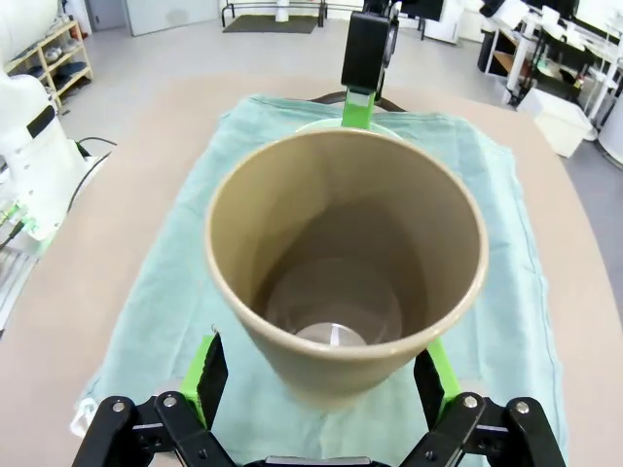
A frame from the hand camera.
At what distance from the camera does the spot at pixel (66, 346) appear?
Roughly 23.5 cm.

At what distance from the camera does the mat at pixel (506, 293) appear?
Roughly 25.4 cm.

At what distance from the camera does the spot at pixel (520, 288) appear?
Roughly 25.6 cm.

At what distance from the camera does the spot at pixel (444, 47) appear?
Roughly 287.4 cm.

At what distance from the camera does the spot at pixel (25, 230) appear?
Roughly 44.7 cm.

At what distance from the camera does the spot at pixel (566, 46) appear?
Roughly 161.5 cm.

